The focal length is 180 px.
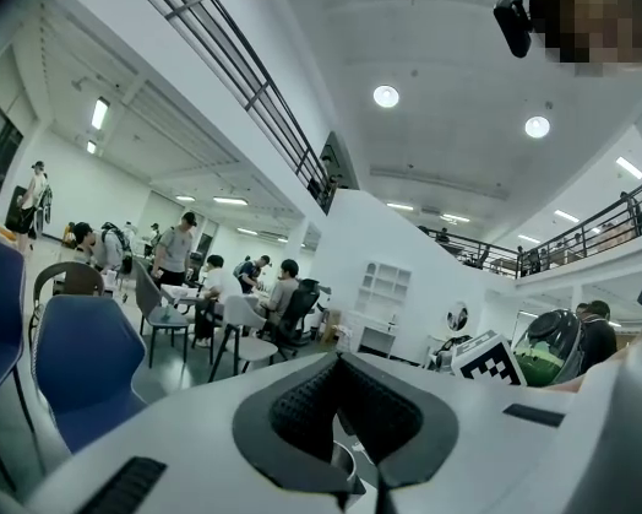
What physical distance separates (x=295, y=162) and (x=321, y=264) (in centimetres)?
241.7

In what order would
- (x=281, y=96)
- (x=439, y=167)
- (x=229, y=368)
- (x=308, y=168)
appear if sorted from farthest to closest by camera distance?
(x=439, y=167)
(x=308, y=168)
(x=281, y=96)
(x=229, y=368)

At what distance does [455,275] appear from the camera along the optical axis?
3.60 metres

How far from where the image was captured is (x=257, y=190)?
13.161 feet

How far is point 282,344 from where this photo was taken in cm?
254.4

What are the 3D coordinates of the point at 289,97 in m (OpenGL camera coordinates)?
(-0.653, 3.036, -2.951)

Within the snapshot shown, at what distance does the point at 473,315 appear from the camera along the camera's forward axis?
325.1 cm

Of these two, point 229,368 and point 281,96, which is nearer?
point 229,368

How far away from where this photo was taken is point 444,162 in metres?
4.90

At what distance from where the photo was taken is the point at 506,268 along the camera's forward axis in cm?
431.6

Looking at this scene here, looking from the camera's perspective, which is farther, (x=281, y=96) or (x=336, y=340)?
(x=336, y=340)

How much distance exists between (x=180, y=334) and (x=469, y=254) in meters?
7.25

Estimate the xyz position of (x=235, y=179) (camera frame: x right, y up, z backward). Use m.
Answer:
(-1.856, 1.670, -3.751)

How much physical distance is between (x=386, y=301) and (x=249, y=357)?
3287 mm

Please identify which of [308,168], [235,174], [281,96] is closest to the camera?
[281,96]

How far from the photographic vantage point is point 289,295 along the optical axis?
2.39 metres

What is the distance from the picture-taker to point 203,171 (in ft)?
11.27

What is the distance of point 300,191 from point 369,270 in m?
2.30

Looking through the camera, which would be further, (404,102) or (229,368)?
(404,102)

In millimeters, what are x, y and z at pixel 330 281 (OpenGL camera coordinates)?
(217, -591, -4439)

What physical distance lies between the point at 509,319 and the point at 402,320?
4065 millimetres

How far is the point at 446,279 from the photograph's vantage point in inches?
143.46

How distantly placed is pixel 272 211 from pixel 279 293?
3.21 m
